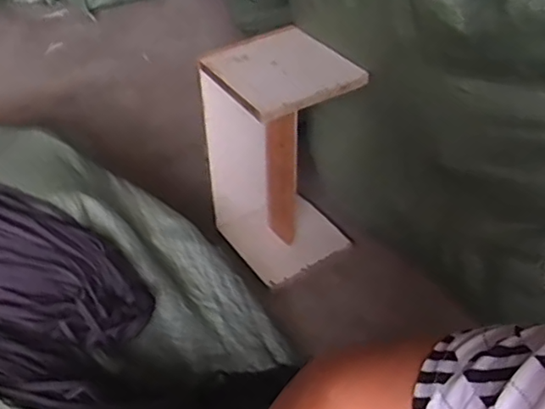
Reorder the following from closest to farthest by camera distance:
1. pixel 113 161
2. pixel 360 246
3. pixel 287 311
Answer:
pixel 287 311
pixel 360 246
pixel 113 161

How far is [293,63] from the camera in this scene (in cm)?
99.5

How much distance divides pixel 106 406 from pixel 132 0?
1.992m

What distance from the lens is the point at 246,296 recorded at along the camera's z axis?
100.6cm

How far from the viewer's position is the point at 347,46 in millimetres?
977

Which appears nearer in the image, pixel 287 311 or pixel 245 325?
pixel 245 325

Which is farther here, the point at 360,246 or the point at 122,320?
the point at 360,246

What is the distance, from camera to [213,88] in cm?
104.5

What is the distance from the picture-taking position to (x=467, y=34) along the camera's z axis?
762 millimetres

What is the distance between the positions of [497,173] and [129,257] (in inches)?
22.48

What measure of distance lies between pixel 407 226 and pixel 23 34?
5.768 feet

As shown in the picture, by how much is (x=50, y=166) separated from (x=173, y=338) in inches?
12.85

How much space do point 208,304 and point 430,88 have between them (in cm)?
49.4

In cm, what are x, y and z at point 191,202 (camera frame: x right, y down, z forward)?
(-22.3, -0.6, 160.2)

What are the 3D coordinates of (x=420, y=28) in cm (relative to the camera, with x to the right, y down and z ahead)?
(20.5, -24.4, 80.7)

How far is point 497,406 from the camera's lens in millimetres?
257

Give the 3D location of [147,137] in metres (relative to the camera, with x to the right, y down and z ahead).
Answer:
(-0.340, -0.184, 1.579)

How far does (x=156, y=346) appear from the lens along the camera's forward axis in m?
0.931

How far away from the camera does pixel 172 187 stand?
159.7 cm

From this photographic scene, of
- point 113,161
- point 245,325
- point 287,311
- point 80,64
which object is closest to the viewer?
point 245,325

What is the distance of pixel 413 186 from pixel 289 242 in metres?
0.319

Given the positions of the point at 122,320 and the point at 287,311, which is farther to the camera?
the point at 287,311

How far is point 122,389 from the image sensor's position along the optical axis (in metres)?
0.741
